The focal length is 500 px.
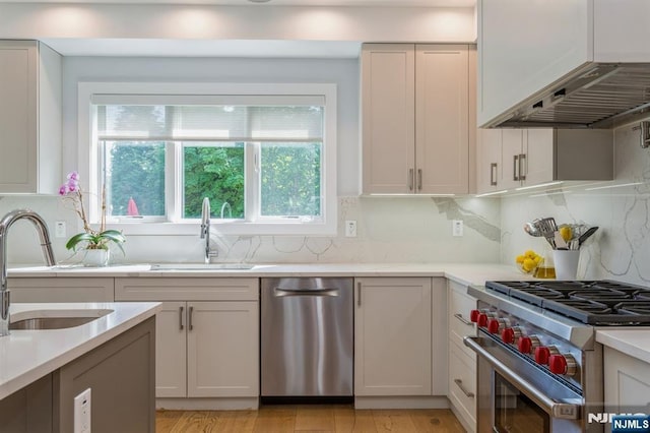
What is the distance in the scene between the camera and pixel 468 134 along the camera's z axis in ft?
10.9

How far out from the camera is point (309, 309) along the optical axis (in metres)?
3.07

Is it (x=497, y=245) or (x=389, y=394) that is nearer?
(x=389, y=394)

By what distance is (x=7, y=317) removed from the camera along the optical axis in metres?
1.35

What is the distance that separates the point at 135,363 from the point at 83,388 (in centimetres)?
37

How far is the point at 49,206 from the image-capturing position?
362 cm

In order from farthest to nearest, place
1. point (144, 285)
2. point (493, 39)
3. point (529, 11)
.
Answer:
point (144, 285) > point (493, 39) > point (529, 11)

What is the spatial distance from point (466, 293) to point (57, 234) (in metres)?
2.85

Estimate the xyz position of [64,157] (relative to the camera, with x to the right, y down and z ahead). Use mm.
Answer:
(-1870, -427, 3625)

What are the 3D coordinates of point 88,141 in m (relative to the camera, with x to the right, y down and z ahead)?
(-1.69, -0.53, 3.62)

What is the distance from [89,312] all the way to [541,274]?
7.19 ft

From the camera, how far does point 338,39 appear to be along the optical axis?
327 centimetres

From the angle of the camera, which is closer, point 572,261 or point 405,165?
point 572,261

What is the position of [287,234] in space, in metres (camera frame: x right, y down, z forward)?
(-0.27, 0.13, 3.64)

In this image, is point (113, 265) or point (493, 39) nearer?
point (493, 39)

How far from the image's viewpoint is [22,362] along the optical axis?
1086 mm

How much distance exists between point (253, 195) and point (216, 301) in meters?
0.94

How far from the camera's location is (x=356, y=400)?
312cm

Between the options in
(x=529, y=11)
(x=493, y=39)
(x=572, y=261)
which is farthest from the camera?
(x=572, y=261)

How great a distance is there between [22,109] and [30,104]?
0.20 ft

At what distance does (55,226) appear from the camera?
3.62 meters

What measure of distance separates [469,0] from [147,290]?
8.87 ft

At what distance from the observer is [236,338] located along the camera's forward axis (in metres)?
3.06
